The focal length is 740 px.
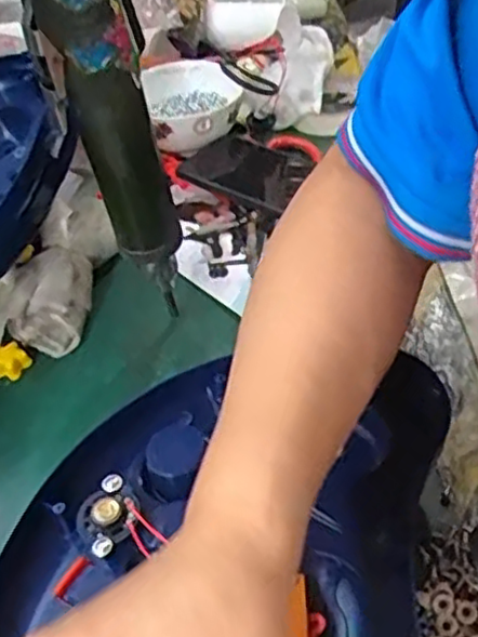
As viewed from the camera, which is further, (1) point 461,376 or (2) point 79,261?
(2) point 79,261

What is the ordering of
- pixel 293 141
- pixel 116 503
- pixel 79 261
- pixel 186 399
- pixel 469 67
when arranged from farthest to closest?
pixel 293 141 → pixel 79 261 → pixel 186 399 → pixel 116 503 → pixel 469 67

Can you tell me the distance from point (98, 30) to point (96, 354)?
0.726ft

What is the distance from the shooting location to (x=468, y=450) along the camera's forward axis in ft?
1.416

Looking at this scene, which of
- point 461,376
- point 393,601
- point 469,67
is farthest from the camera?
point 461,376

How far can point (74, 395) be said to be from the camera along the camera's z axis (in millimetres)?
485

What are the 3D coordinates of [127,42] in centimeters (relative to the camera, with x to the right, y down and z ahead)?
(-5.9, -14.5, 39.0)

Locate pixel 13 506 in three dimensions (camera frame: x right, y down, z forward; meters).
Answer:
(-0.131, 0.109, 0.434)

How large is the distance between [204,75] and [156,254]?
307 mm

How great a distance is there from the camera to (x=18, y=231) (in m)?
0.471

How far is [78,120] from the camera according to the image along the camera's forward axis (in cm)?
40.5

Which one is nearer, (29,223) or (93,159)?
(93,159)

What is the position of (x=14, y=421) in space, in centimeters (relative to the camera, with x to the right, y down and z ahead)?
(-14.4, 6.6, 48.0)

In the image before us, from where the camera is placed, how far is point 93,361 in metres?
0.506

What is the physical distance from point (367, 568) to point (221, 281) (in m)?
0.267

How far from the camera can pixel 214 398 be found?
42.6 centimetres

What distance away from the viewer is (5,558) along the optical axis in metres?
0.347

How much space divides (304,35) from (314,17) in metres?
0.082

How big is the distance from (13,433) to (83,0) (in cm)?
26.3

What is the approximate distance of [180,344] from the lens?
0.519 meters

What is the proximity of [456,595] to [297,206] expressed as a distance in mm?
206

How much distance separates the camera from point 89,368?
50.1cm

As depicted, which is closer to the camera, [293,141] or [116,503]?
[116,503]
